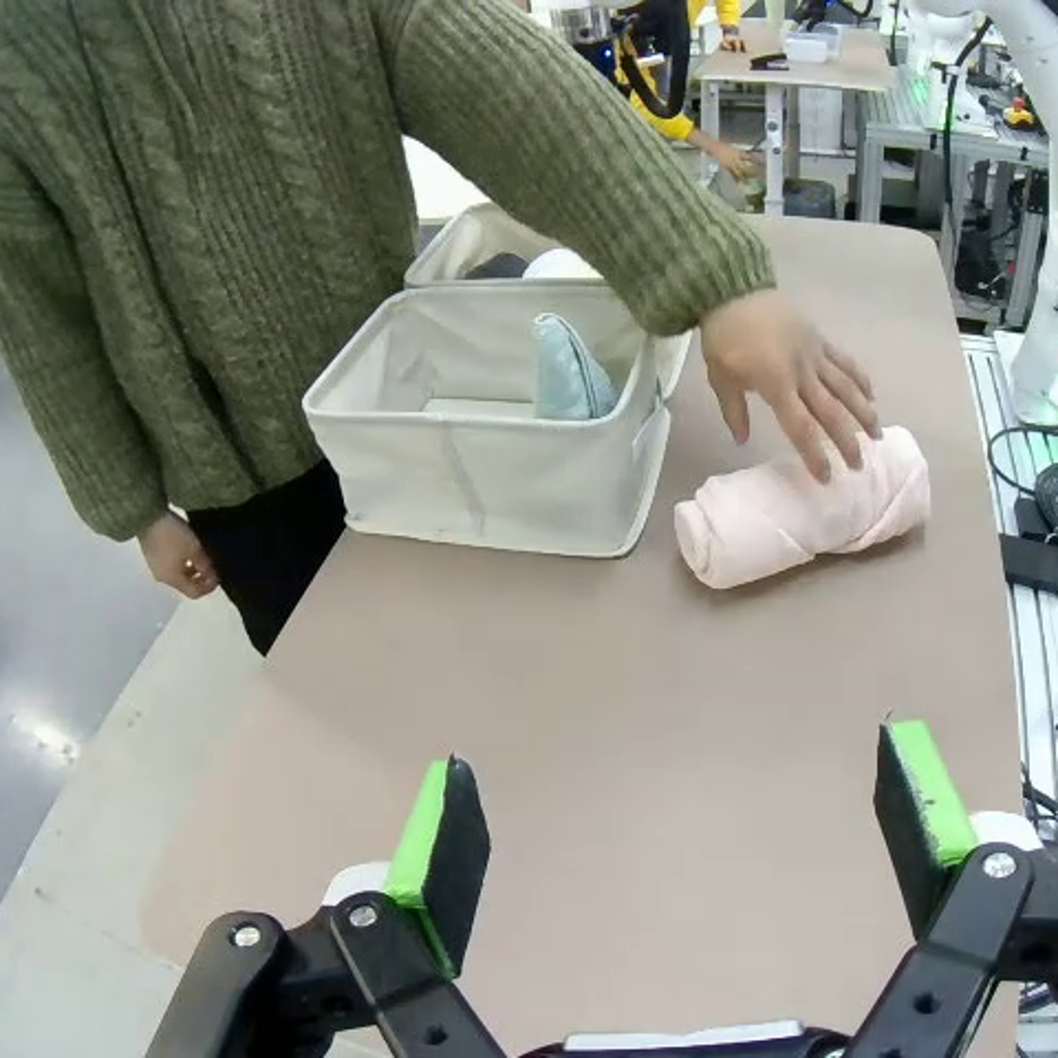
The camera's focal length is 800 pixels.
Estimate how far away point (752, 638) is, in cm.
60.4
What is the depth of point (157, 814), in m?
1.48
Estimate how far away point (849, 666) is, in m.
0.58
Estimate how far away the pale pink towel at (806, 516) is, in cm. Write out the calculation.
Real size ≈ 7.9 cm
Opposite edges: (789, 458), (817, 554)
Size in pixels = sqrt((817 - 789)^2 + (554 - 458)^2) = 100 px
Depth = focal length * real size / size in pixels = 800 * 7.9 / 100 = 63.2 cm
